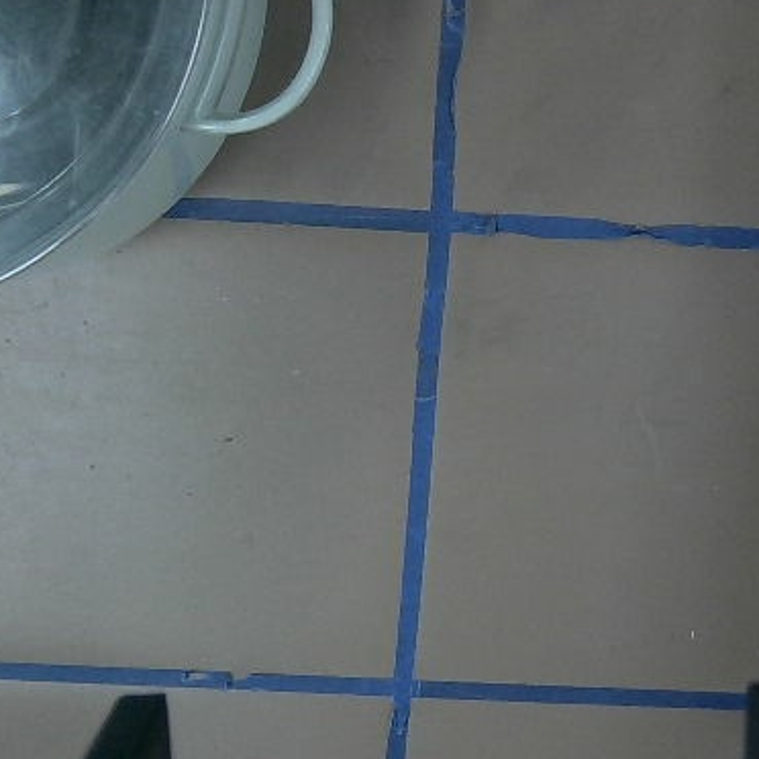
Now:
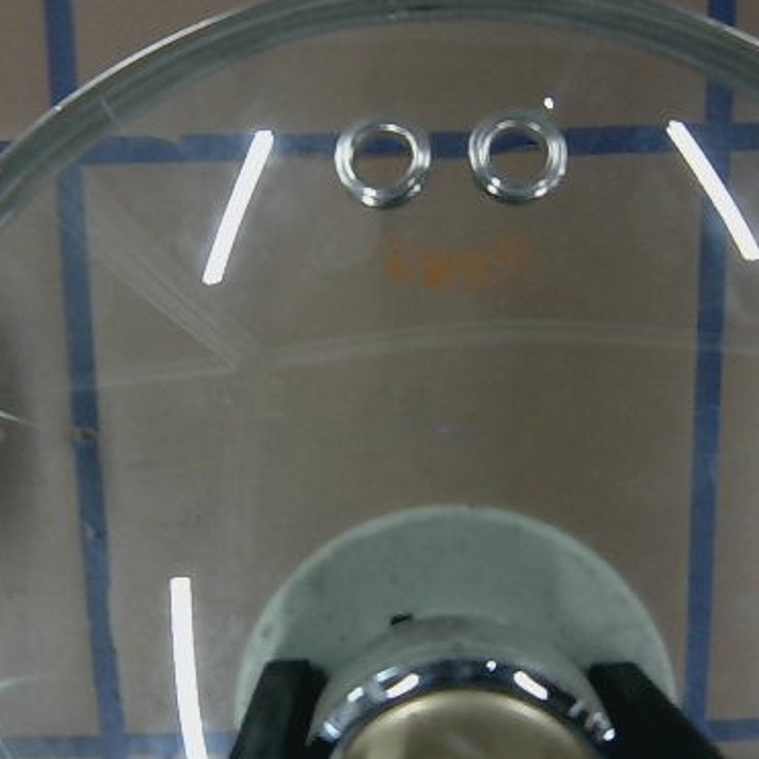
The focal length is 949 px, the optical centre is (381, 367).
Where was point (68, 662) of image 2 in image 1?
[418, 124]
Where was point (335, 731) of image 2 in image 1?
moved
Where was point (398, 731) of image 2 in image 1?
out of view
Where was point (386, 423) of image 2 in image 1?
out of view
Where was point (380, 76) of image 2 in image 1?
out of view
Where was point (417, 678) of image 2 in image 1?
out of view
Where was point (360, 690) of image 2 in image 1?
out of view
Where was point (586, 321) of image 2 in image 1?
out of view
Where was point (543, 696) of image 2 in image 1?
out of view
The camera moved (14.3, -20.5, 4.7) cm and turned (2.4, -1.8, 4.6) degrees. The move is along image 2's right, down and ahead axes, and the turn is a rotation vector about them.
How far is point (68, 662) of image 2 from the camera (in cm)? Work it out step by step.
Match in image 1: (418, 124)
Lens distortion: small
Without the rotation = (418, 124) rotated by (-2.4, 1.8, -4.6) degrees = (429, 162)
Disparity in y = 162 - 662 = -500 px
Pixels from centre = 162 - 367 = -205 px
Depth = (focal length * move down - pixels from centre * move ahead) / disparity = (949 * (-20.5) - (-205) * 4.7) / (-500) = (-19454.5 - (-963.5)) / (-500) = -18491 / (-500) = 37.0 cm
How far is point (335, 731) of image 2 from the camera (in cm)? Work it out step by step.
Match in image 1: it moved, so can't triangulate
Depth: about 13.3 cm
